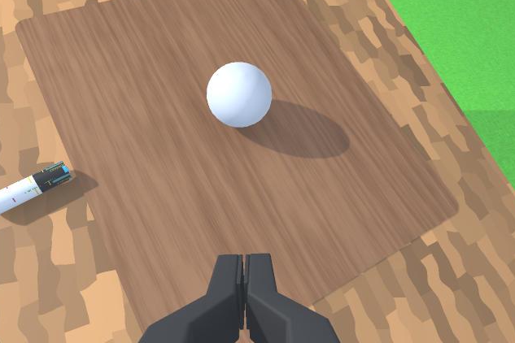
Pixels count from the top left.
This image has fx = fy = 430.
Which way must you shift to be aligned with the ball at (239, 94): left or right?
Left!
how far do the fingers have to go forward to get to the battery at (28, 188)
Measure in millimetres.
Roughly 206 millimetres ahead of the tips.
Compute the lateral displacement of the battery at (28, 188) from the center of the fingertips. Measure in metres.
Probably 0.197 metres left.
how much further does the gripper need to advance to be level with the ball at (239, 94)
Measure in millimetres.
Close to 267 millimetres.
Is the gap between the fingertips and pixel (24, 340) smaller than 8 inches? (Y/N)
N
